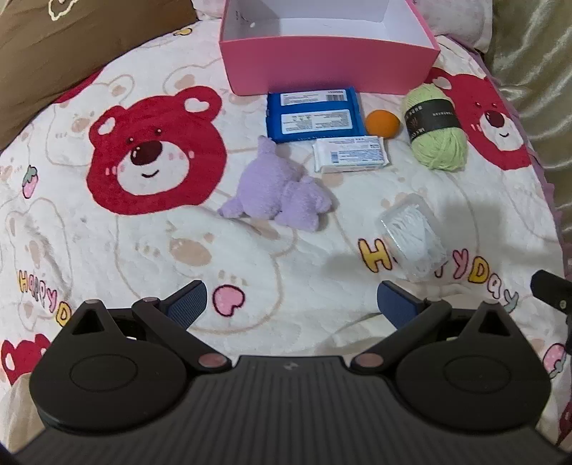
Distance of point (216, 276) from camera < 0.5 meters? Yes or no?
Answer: yes
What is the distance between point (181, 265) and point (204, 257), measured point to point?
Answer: about 0.029 meters
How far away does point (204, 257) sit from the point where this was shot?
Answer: about 0.288 meters
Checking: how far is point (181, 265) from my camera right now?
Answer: about 0.287 meters
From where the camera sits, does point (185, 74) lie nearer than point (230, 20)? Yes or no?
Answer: no
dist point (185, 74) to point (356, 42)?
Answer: about 0.272 meters
